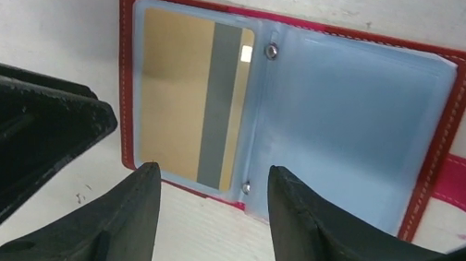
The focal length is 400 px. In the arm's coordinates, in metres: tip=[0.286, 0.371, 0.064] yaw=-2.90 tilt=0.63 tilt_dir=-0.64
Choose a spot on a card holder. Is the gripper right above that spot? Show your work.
Card holder: pixel (260, 89)
Spot straight below the gripper: (256, 125)
Offset right in the image ~ 0.001 m
Offset up in the image ~ 0.018 m
Image right, in the arm's axes = (cos(yaw), sin(yaw)) = (cos(-2.90), sin(-2.90)) = (-0.971, -0.239)
Image up, in the arm's axes = (-sin(yaw), cos(yaw)) = (0.239, -0.971)
Move = offset right * image right + offset up * image up = 0.001 * (-0.971, -0.239) + 0.018 * (0.239, -0.971) = (0.003, -0.018) m
Goal = tip + move = (0.286, 0.371) + (0.003, -0.018) = (0.289, 0.353) m
Distance to move = sqrt(0.003**2 + (-0.018)**2) = 0.018 m
Lined up (within 0.02 m)? 0.018 < 0.02, so yes
